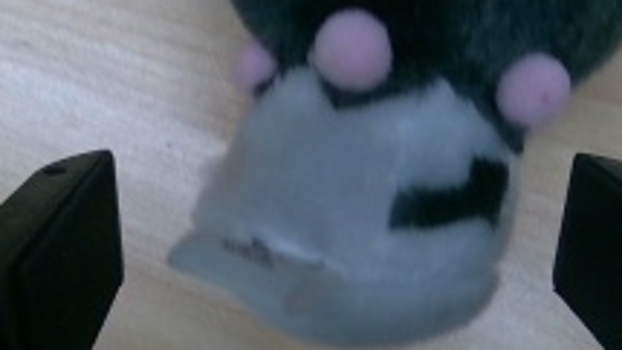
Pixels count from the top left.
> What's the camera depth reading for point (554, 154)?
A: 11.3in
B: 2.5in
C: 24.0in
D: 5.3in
D: 5.3in
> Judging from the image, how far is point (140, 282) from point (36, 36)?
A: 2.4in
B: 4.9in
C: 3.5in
A: 2.4in
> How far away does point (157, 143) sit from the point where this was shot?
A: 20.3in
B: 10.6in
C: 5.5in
C: 5.5in
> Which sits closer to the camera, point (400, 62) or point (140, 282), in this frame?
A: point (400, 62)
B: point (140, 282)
A: point (400, 62)
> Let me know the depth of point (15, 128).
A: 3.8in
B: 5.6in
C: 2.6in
B: 5.6in
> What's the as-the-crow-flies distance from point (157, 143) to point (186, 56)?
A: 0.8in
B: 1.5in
A: 0.8in
